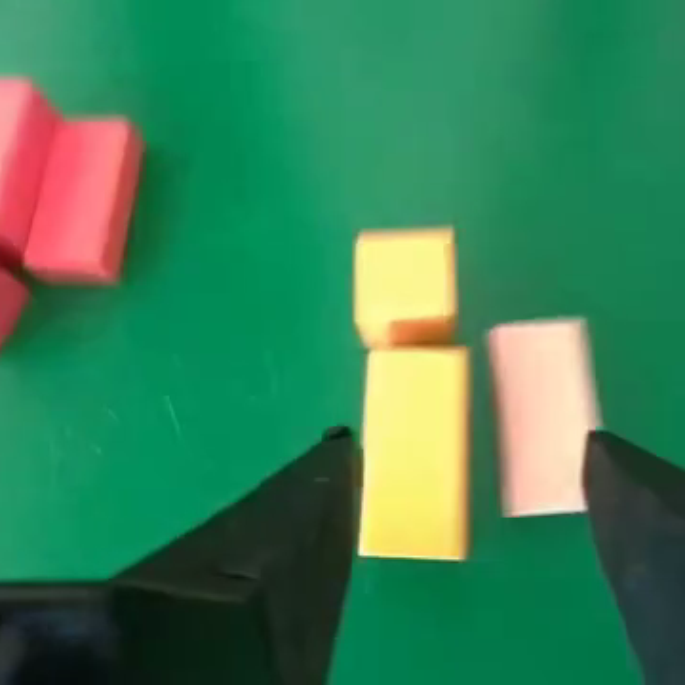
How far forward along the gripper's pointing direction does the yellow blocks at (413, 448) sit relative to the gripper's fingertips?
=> 2.2 in
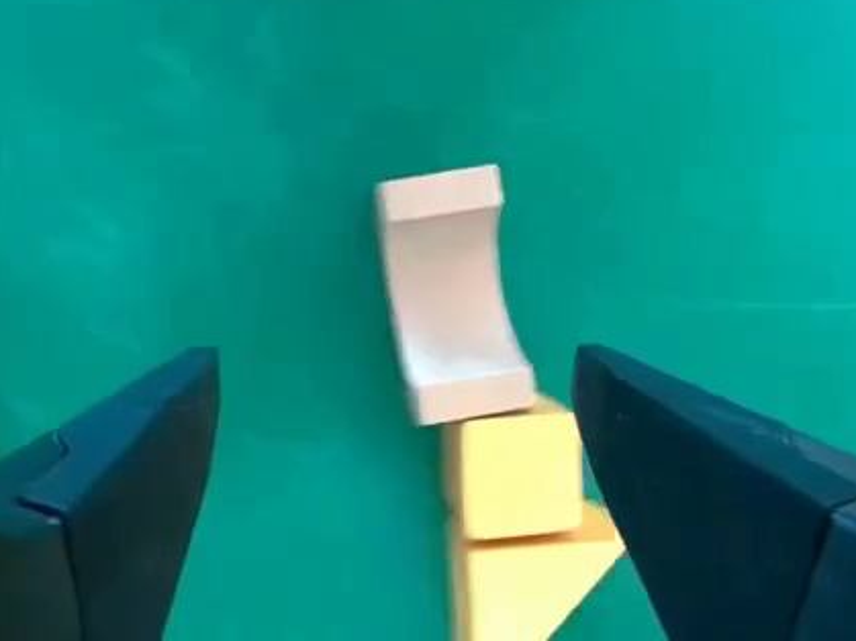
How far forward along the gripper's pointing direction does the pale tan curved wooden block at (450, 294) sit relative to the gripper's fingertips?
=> 2.7 in
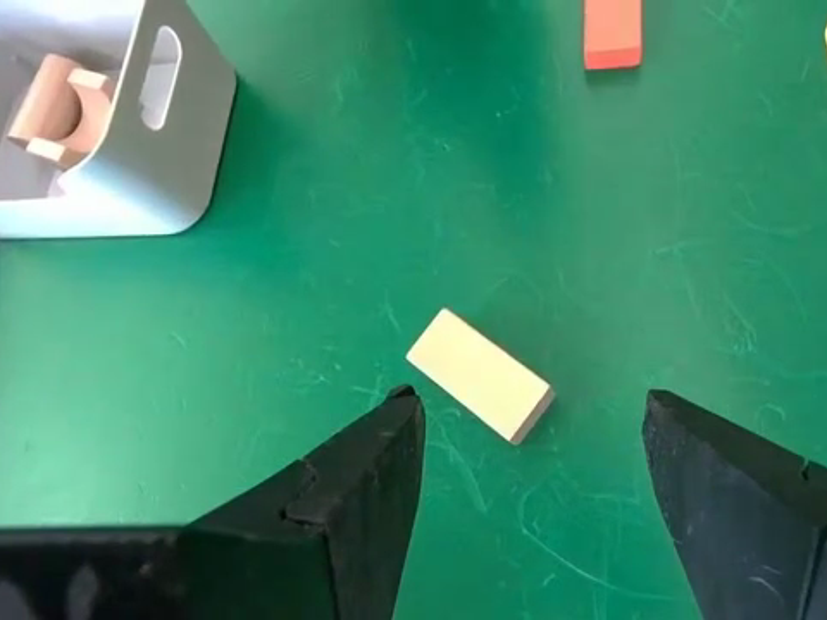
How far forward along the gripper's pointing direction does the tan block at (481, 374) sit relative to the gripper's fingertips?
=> 4.8 in
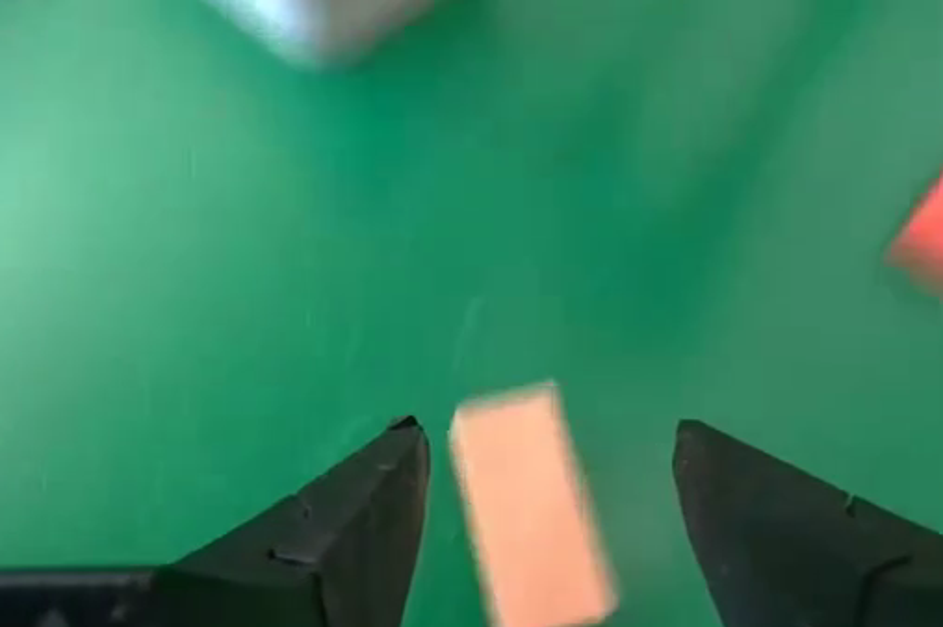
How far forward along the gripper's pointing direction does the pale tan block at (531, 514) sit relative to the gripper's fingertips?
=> 1.6 in
